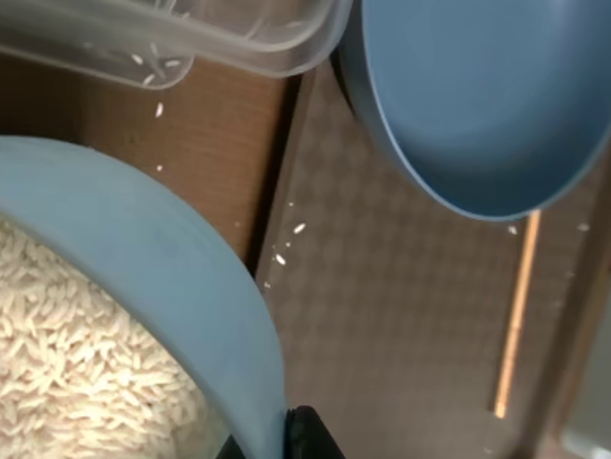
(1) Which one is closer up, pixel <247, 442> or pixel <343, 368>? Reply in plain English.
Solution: pixel <247, 442>
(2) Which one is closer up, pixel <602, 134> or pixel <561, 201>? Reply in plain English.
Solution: pixel <602, 134>
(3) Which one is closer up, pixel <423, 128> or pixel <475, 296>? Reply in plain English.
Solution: pixel <423, 128>
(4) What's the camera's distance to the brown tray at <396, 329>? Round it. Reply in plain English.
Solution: Estimated at 32 cm.
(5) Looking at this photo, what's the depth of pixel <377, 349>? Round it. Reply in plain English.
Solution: Somewhere near 32 cm.
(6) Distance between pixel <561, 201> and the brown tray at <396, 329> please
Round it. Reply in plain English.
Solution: Just about 17 cm.
